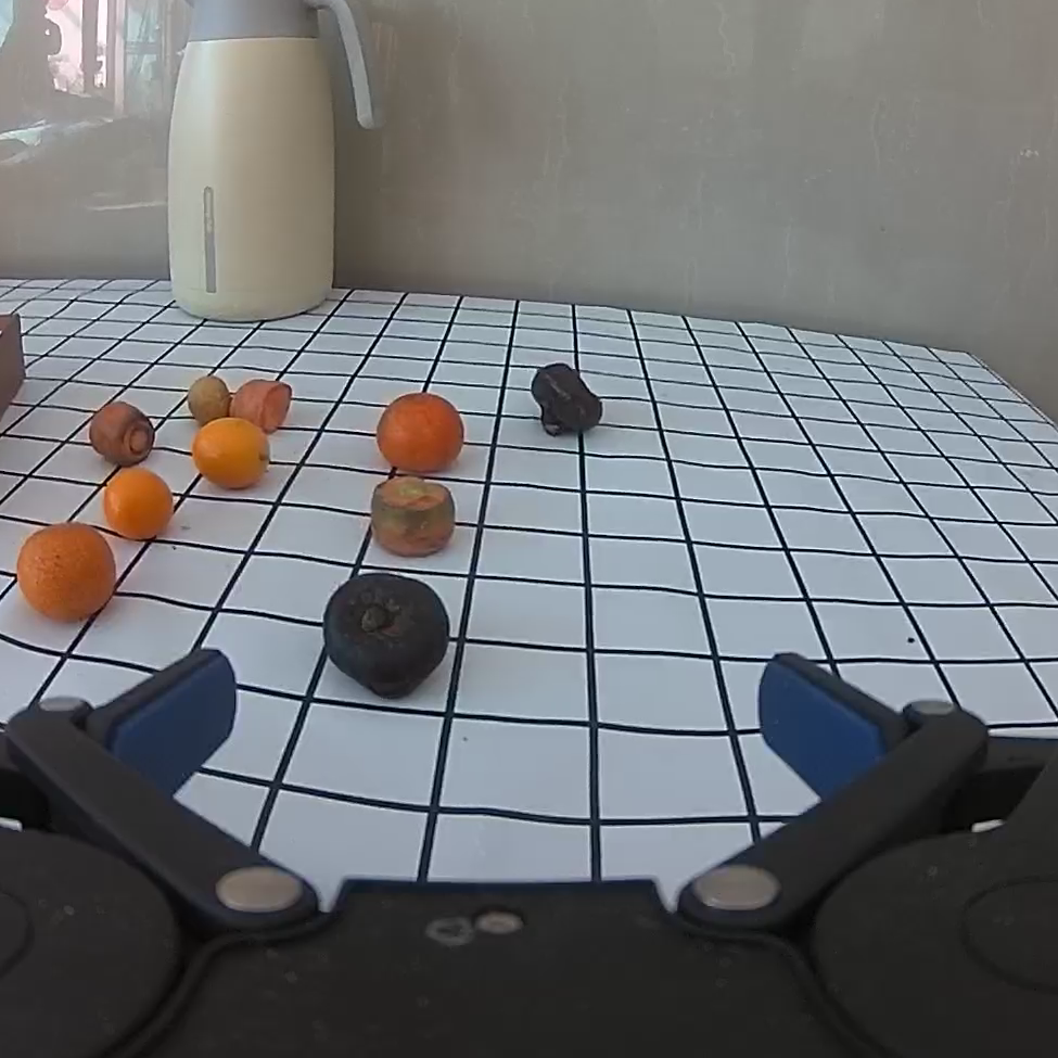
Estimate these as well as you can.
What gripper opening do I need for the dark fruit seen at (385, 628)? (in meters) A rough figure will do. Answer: 0.04 meters
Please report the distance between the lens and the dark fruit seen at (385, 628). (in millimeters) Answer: 259 millimeters
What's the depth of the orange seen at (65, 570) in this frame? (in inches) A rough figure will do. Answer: 10 inches
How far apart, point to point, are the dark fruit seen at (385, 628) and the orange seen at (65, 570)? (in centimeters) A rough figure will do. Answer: 12 centimeters
